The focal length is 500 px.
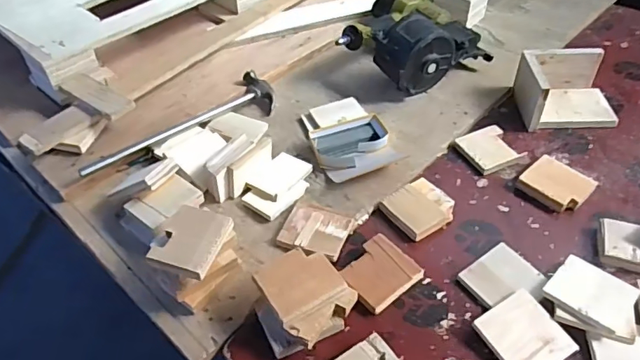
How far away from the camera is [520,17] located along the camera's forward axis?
3.669 ft

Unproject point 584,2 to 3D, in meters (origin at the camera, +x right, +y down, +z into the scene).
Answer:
(0.611, -0.410, 1.157)

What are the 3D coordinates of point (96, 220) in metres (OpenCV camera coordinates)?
(-0.332, 0.061, 0.745)

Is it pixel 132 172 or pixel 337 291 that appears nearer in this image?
pixel 337 291

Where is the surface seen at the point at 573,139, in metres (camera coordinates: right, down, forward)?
(0.432, -0.069, 0.854)

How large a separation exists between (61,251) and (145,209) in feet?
2.814

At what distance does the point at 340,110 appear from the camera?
34.84 inches

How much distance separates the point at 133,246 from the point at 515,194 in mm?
580

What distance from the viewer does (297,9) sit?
109.4 cm

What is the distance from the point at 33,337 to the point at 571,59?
4.514 ft

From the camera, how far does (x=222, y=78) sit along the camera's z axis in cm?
96.1

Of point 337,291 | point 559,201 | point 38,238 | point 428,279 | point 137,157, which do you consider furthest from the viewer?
point 38,238

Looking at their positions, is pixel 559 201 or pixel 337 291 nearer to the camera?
pixel 337 291

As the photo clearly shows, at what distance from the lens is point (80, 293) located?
134.0cm

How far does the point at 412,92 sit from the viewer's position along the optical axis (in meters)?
0.932

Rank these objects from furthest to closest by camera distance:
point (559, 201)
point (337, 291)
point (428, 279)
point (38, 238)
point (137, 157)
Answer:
point (38, 238), point (137, 157), point (559, 201), point (428, 279), point (337, 291)

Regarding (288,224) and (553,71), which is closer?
(288,224)

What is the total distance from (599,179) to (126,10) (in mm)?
883

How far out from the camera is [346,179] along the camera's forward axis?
0.791m

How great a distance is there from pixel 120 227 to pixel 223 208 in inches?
5.91

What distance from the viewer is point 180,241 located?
625 mm

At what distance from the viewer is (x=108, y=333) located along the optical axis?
1.290 meters

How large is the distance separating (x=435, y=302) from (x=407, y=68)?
42.4 cm
